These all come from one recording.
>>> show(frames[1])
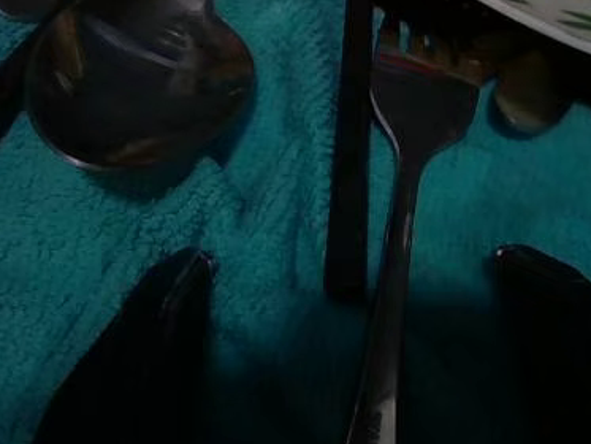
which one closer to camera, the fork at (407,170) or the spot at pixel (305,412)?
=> The spot at pixel (305,412).
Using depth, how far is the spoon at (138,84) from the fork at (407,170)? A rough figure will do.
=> About 52 millimetres.
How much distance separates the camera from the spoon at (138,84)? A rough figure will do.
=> About 112 millimetres.
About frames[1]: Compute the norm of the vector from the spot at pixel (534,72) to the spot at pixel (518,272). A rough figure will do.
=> About 55 millimetres.
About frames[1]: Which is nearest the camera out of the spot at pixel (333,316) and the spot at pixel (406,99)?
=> The spot at pixel (333,316).
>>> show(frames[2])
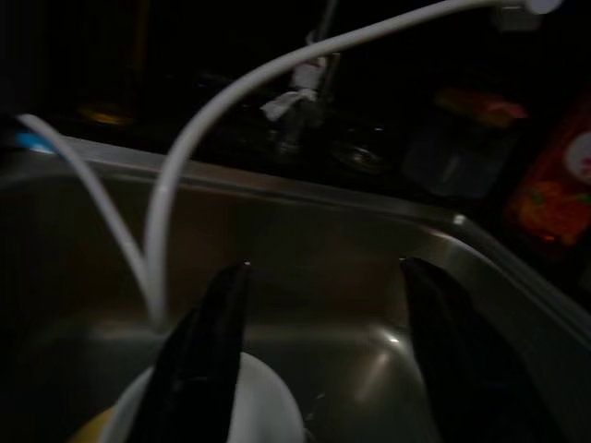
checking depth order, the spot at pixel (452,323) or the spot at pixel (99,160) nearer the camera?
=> The spot at pixel (452,323).
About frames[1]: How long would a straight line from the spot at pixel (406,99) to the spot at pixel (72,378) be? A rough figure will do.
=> About 82 millimetres.
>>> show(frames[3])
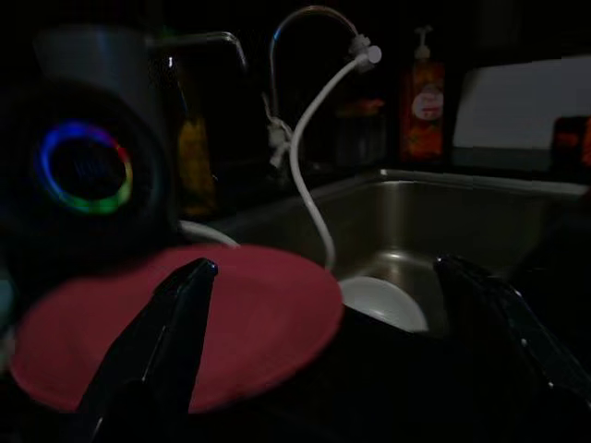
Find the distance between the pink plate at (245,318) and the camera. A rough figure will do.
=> About 271 millimetres.
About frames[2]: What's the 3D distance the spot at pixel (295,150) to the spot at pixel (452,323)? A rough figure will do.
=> About 352 millimetres.
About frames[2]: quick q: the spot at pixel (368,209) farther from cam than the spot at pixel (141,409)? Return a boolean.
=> True
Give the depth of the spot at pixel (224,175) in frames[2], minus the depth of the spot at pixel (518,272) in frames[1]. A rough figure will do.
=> 249 millimetres.
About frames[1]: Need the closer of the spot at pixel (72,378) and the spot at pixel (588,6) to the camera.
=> The spot at pixel (72,378).
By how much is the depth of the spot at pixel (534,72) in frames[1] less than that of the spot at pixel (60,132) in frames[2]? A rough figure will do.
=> 170 millimetres.
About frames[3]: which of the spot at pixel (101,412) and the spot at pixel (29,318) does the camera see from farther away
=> The spot at pixel (29,318).
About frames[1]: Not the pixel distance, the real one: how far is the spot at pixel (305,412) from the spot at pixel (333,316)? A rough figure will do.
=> About 16 millimetres.
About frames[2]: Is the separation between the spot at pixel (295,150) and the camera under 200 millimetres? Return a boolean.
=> False
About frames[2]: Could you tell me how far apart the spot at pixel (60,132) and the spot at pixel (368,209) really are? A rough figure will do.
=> About 304 millimetres.
